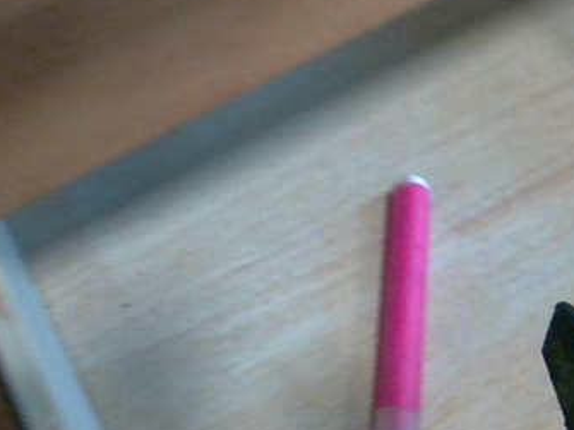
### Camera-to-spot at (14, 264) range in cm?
about 22.3 centimetres

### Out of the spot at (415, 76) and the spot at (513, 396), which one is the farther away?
the spot at (415, 76)

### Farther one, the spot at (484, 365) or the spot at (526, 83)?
the spot at (526, 83)

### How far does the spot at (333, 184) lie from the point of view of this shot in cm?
about 30.1 centimetres

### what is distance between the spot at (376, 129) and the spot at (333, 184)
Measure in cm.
about 3.5 centimetres

